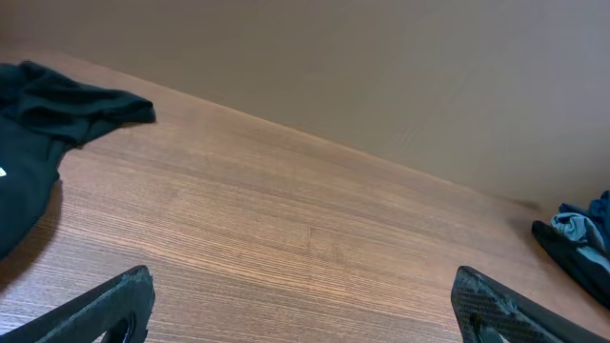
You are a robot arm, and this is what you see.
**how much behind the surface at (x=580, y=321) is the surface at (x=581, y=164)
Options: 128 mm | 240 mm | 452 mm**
240 mm

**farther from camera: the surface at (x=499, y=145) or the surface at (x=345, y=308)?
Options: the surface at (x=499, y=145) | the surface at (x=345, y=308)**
the surface at (x=499, y=145)

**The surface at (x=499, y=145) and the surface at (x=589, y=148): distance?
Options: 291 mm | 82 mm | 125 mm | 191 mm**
191 mm

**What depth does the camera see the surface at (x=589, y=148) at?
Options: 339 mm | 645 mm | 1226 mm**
645 mm

